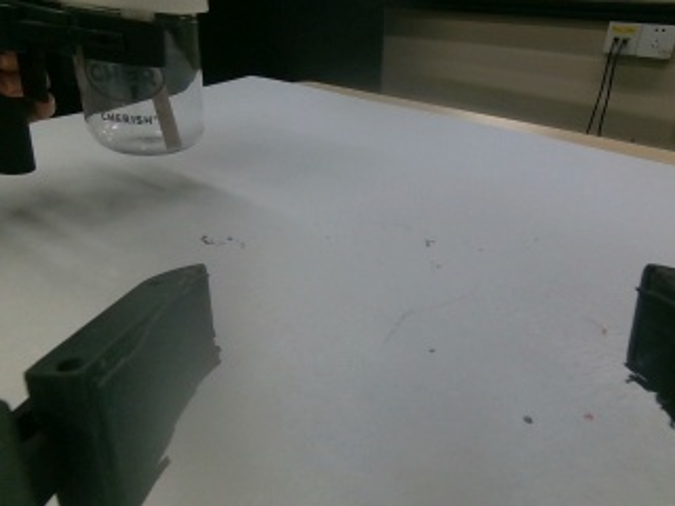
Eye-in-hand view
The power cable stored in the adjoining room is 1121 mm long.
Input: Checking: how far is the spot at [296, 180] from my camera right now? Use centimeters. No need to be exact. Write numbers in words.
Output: thirty-five centimetres
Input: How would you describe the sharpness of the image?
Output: Somewhat soft and grainy.
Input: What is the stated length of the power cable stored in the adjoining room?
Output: The power cable is stated to be 1121 mm long.
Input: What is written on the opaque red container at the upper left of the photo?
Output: The container is clear, not red; it reads "CHERISH".
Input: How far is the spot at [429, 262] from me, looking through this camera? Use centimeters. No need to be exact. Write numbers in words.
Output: twenty-four centimetres
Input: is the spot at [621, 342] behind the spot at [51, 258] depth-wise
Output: no
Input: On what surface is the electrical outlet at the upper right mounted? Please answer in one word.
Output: Wall.
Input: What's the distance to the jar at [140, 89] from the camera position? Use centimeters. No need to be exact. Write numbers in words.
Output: twenty-eight centimetres
